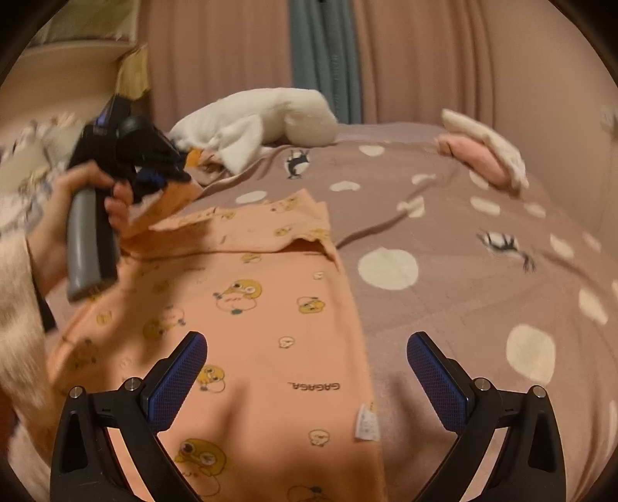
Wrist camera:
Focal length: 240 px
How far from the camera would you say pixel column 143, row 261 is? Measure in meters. about 0.290 meters
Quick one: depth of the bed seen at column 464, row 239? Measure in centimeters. about 27.2 centimeters
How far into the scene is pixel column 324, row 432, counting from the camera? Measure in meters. about 0.114 meters
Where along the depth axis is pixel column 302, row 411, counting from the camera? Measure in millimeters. about 127 millimeters
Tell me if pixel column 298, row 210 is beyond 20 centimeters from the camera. yes
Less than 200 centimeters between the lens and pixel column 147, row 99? yes
